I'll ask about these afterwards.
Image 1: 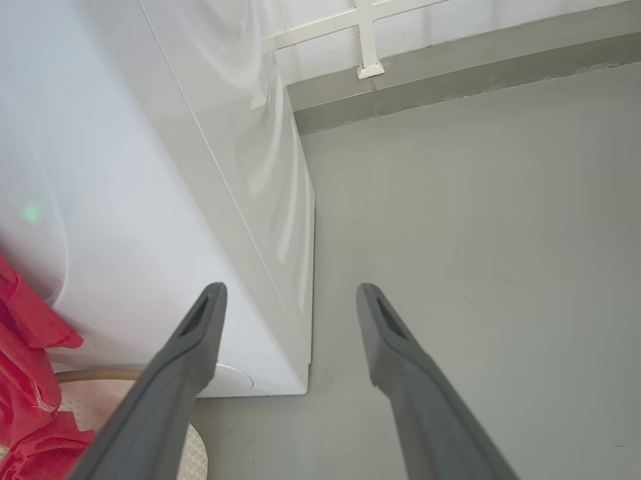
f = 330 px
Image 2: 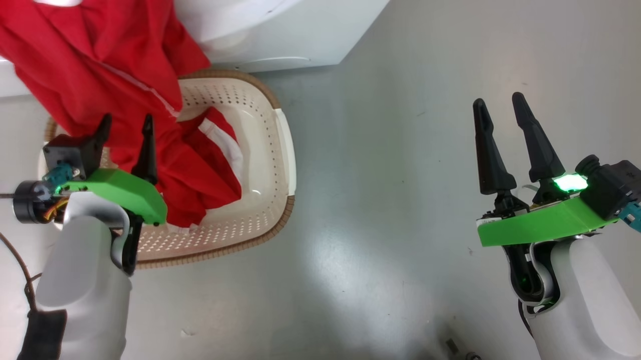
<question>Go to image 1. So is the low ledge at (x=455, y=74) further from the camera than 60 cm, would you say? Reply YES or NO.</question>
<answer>YES</answer>
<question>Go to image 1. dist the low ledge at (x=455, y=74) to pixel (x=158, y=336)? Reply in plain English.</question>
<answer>Just about 97.2 cm.</answer>
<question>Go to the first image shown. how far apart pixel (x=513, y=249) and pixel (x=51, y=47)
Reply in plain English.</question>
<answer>Best guess: 60.9 cm.</answer>
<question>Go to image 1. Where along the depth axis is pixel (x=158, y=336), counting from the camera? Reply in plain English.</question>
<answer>Roughly 31.3 cm.</answer>
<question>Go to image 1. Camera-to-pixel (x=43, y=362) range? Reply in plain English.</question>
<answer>Maybe 27.9 cm.</answer>
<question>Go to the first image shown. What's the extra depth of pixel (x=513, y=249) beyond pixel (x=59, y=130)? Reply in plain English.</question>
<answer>About 39.2 cm.</answer>
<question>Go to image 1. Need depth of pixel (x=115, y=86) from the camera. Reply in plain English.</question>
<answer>15.6 cm, roughly.</answer>
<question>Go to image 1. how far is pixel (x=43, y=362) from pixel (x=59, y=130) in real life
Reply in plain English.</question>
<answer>Roughly 25.0 cm.</answer>
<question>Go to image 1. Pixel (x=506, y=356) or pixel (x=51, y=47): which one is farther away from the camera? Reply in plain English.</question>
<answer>The more distant is pixel (x=506, y=356).</answer>
